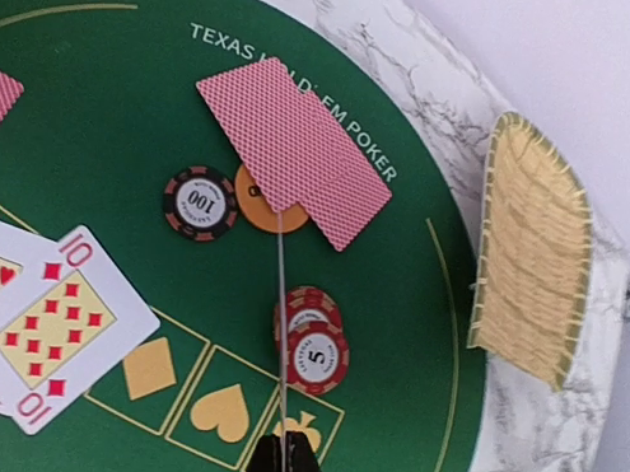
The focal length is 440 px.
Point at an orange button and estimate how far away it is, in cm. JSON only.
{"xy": [256, 209], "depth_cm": 23.9}
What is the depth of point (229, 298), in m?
0.23
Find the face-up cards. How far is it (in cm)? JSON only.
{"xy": [21, 323], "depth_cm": 18.0}
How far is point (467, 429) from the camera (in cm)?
27.7
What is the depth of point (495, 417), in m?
0.29
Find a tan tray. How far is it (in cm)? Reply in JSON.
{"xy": [530, 253], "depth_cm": 33.4}
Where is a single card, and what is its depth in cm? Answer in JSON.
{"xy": [276, 158], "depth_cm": 24.9}
